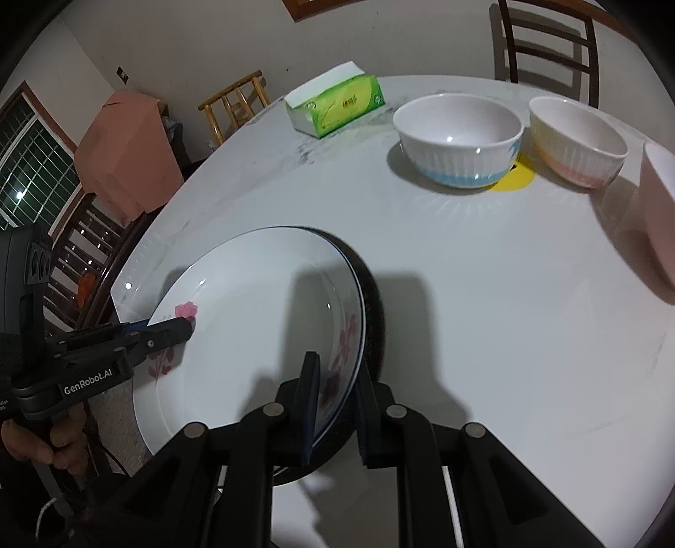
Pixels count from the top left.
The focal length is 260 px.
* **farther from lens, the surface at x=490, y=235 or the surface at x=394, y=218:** surface at x=394, y=218
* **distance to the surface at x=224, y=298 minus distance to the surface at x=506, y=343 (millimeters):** 56
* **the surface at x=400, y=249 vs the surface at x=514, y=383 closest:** surface at x=514, y=383
